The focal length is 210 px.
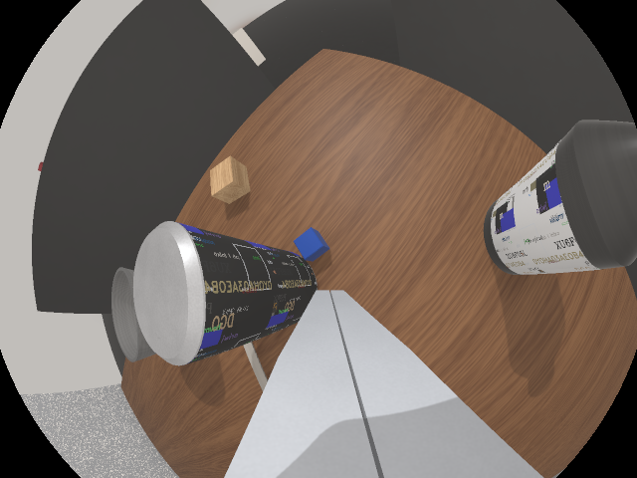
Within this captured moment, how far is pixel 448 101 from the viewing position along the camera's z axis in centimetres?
15.5

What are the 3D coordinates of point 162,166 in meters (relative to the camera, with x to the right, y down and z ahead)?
(-0.421, -0.195, 0.434)

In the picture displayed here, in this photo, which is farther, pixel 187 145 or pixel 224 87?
pixel 187 145

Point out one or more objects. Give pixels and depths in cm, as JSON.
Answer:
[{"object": "can", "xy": [214, 292], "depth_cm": 6.8}, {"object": "block", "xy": [229, 180], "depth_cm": 19.0}, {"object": "cube", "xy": [311, 244], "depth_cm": 16.1}]

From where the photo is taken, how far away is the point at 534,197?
63mm

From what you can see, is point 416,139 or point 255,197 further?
point 255,197

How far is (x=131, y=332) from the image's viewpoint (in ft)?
0.486

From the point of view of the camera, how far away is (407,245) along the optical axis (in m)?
0.153

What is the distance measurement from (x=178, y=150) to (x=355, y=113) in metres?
0.500

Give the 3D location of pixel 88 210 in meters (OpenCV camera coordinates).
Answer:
(-0.599, -0.074, 0.302)

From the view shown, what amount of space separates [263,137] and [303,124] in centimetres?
5.2

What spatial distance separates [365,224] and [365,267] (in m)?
0.035

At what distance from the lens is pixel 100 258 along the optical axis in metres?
0.391

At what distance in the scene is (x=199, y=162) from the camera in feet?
1.707

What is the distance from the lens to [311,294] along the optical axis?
0.155 m

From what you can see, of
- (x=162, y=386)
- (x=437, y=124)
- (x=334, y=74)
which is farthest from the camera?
(x=162, y=386)

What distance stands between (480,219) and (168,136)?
62.5 cm

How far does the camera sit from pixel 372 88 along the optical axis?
7.36 inches
